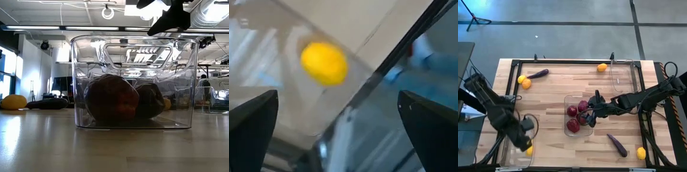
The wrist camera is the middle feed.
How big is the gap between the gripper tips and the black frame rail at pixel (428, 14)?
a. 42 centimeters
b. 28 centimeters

b.

